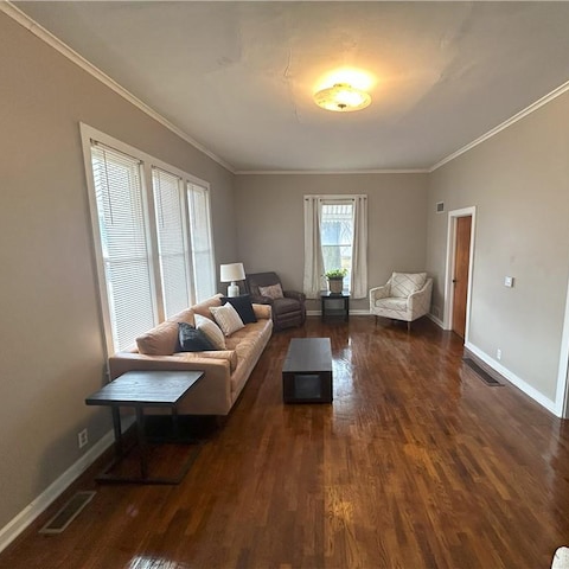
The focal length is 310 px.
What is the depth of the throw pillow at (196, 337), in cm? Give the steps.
Edge pixels: (177, 347), (215, 347)
Physical size ~ 36.1 cm
Size in the image = 215 - 177 = 38 px
Depth = focal length * physical size / size in the image = 310 * 36.1 / 38 = 294.5 cm
